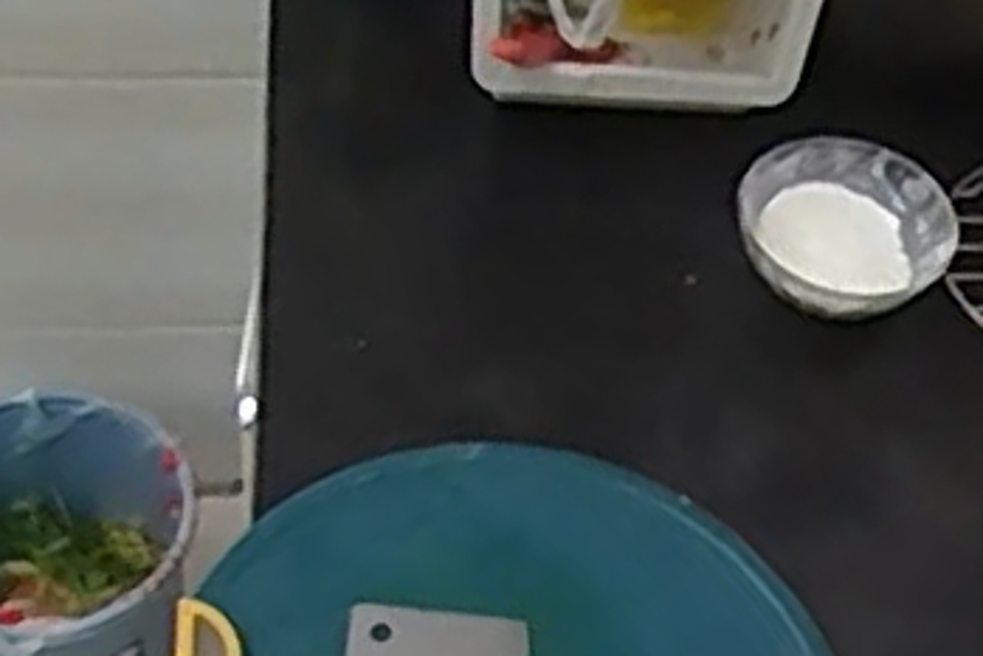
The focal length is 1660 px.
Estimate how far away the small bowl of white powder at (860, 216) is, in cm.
95.4
